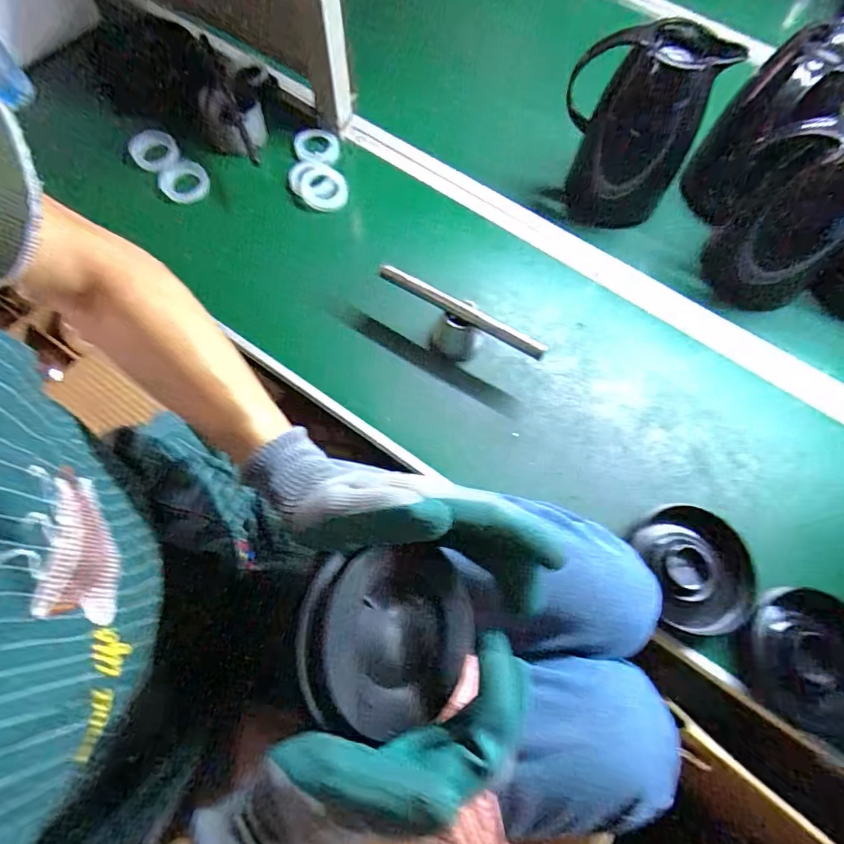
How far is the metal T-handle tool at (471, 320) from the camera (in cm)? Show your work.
Edge pixels: (378, 270), (539, 361)
Actual span across the view ~ 20.9 cm
Apparent span = sqrt((539 - 378)**2 + (361 - 270)**2) = 185 px
Focal length ~ 500 px
Distance = focal length * actual span / apparent span = 500 * 20.9 / 185 = 56.5 cm
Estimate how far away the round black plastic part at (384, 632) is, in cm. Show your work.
Edge pixels: (382, 547), (382, 744)
Actual span across the view ~ 12.1 cm
Apparent span = 744 - 547 = 197 px
Distance = focal length * actual span / apparent span = 500 * 12.1 / 197 = 30.7 cm
